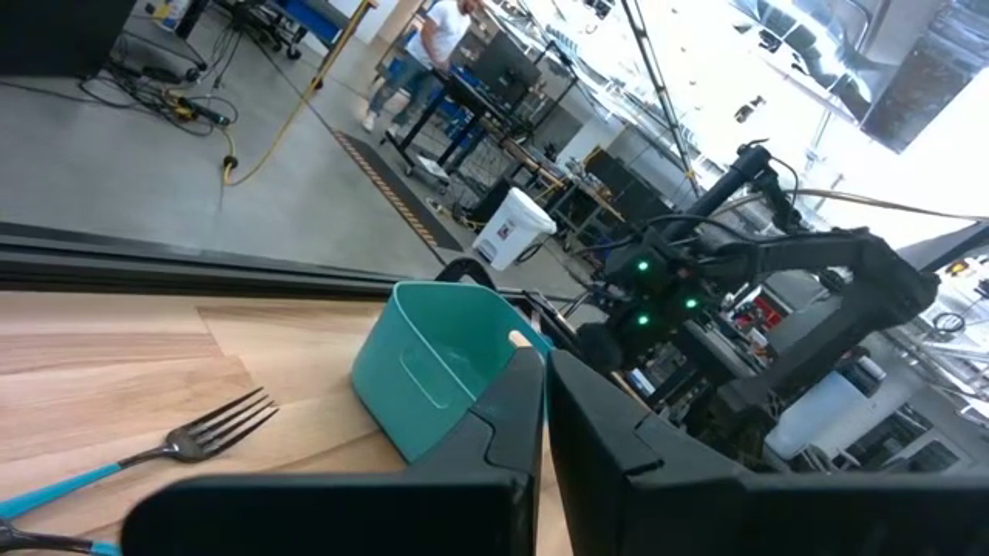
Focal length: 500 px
**In the camera image, which way does the gripper travel when it goes straight from the handle near column 28, row 502 over to the teal-handled fork near column 197, row 440: left or right?
A) right
B) left**
A

**A crop window starts centred on the image; to move it farther from the teal-handled fork near column 197, row 440, should it slide right or left?
A) right
B) left**
A

**If the handle near column 28, row 502 had to be moved to sit on the centre marker, should it go right or left?
A) right
B) left**
A

